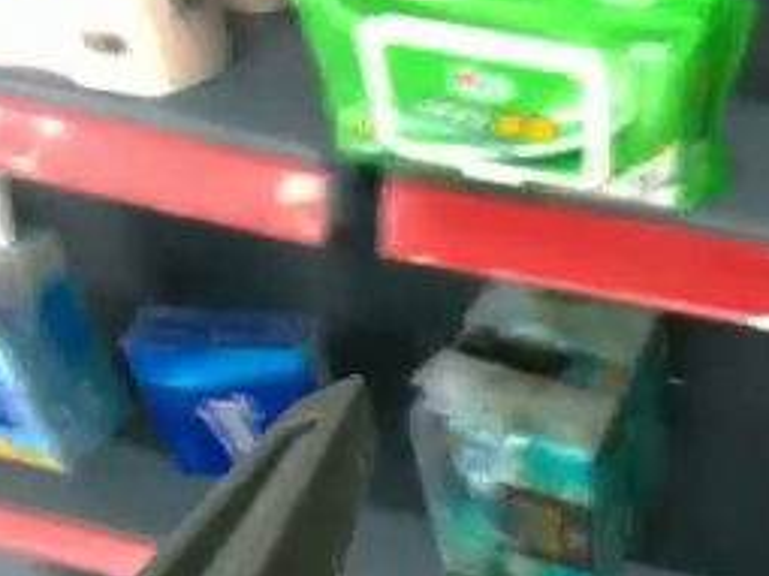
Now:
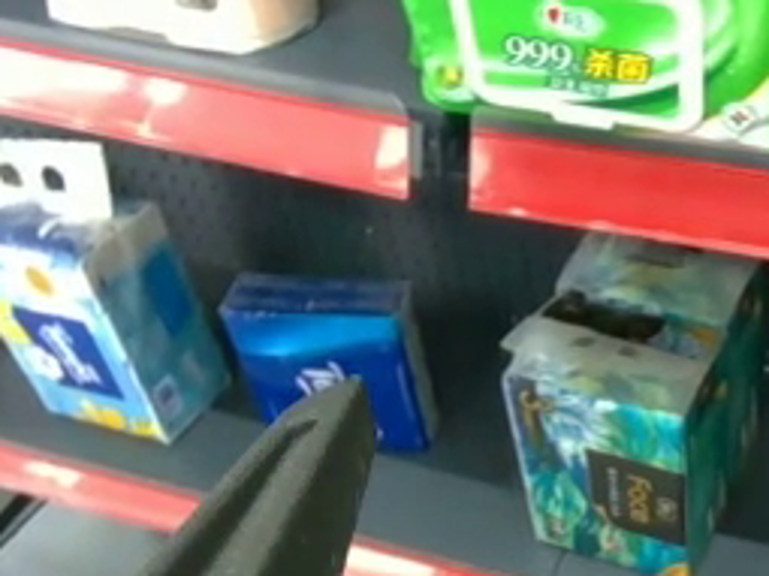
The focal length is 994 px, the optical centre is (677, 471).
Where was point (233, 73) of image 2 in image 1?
[142, 116]
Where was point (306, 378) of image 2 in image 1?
[208, 409]
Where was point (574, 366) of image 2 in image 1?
[485, 402]
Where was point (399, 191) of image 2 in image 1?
[307, 236]
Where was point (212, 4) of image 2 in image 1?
[122, 50]
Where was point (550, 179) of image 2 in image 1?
[459, 230]
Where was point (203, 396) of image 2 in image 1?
[102, 426]
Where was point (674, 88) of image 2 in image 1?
[580, 150]
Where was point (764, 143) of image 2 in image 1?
[667, 202]
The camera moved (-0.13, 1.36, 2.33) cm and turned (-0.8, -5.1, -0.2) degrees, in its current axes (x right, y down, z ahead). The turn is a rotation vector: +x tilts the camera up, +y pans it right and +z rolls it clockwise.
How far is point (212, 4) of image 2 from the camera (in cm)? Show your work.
Match in image 1: (122, 50)
Lens distortion: small
With the camera's turn undone = (122, 50) rotated by (0.8, 5.1, 0.2) degrees = (231, 51)
Parallax in y = 51 - 4 = 47 px
Pixels from centre = 51 - 471 = -420 px
Depth = (focal length * move down - pixels from centre * move ahead) / parallax = (994 * 1.36 - (-420) * 2.33) / 47 = (1351.84 - (-978.6)) / 47 = 2330.44 / 47 = 49.6 cm
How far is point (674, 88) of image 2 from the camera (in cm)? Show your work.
Match in image 1: (580, 150)
Lens distortion: small
With the camera's turn undone = (580, 150) rotated by (0.8, 5.1, 0.2) degrees = (670, 136)
Parallax in y = 136 - 88 = 48 px
Pixels from centre = 136 - 471 = -335 px
Depth = (focal length * move down - pixels from centre * move ahead) / parallax = (994 * 1.36 - (-335) * 2.33) / 48 = (1351.84 - (-780.55)) / 48 = 2132.39 / 48 = 44.4 cm
